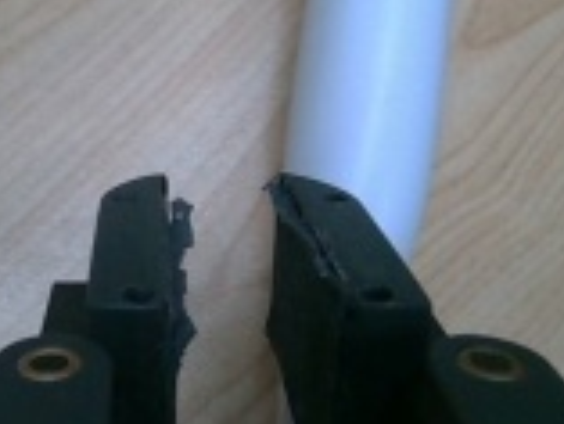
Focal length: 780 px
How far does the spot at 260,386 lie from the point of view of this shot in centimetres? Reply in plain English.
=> Close to 12.8 centimetres.
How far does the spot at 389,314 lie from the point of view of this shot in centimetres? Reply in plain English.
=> Close to 7.6 centimetres.
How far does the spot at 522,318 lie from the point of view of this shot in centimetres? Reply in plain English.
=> Close to 14.4 centimetres.
